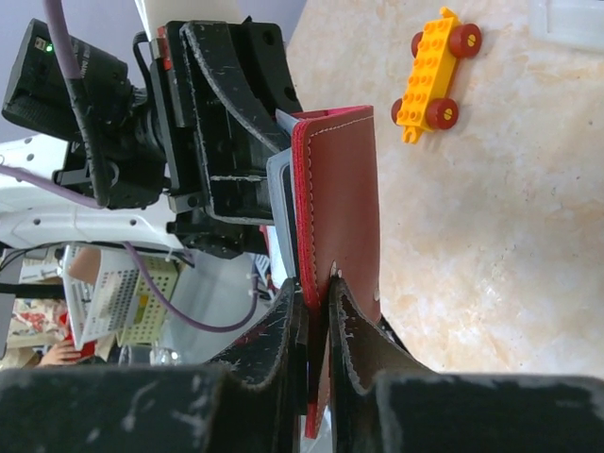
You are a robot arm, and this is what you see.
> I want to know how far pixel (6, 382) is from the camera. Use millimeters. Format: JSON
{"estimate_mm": 35}
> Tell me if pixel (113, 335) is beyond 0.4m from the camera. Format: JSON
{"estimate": true}
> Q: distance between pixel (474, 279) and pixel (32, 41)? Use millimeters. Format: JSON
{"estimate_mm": 328}
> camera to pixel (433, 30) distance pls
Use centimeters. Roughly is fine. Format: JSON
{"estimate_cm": 35}
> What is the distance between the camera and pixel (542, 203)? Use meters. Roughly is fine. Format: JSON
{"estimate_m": 0.28}
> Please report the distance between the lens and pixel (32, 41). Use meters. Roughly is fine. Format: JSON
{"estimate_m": 0.23}
